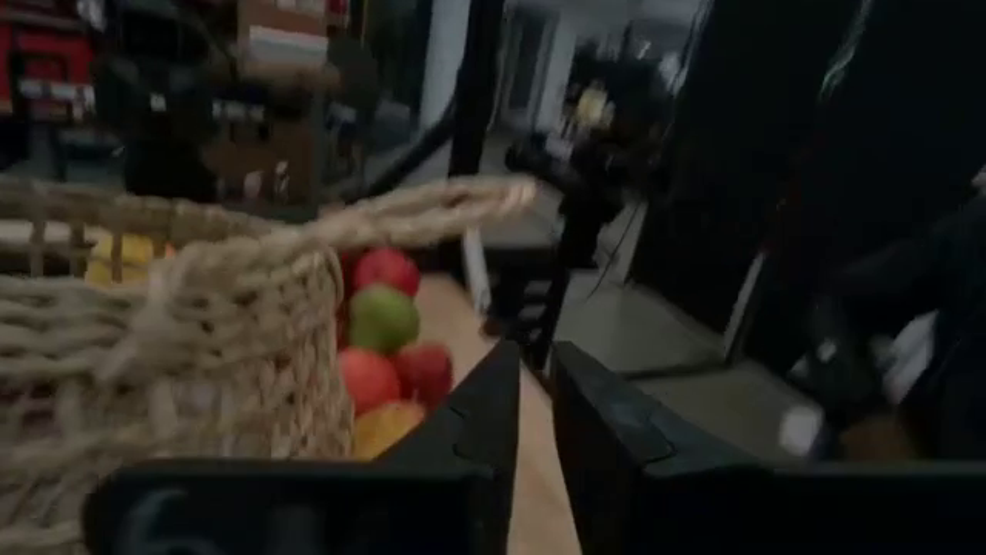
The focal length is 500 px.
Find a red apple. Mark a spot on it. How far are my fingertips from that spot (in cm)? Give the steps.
Where the fingertips would meet: at (543, 369), depth: about 11.0 cm
Red apple: at (385, 267), depth: about 59.0 cm
Ahead = object depth - fingertip depth = 59.0 - 11.0 = 48.0 cm
Right of the fingertips: about -14.1 cm
Down from the fingertips: about -3.6 cm
Straight-line distance = sqrt(ahead^2 + right^2 + down^2) = sqrt(48.0^2 + (-14.1)^2 + (-3.6)^2) = 50.2 cm
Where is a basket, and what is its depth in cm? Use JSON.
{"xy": [173, 364], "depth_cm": 15.9}
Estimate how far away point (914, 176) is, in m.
1.730
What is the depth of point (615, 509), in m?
0.070
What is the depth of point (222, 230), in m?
0.319
